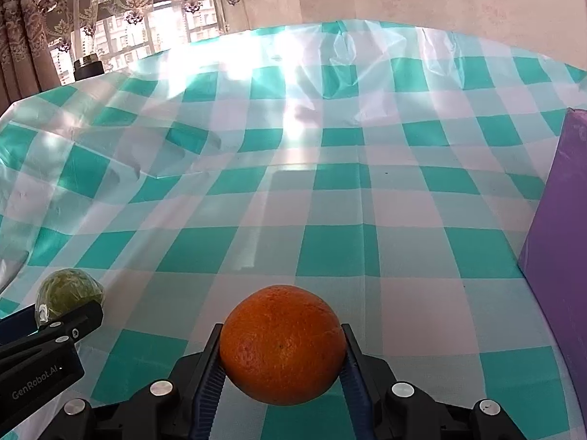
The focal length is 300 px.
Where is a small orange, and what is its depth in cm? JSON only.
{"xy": [281, 340], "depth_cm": 9.0}
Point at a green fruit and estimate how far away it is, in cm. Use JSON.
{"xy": [68, 288], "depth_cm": 15.6}
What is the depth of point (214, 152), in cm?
39.8
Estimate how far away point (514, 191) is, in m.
0.238
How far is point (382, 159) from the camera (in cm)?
31.3
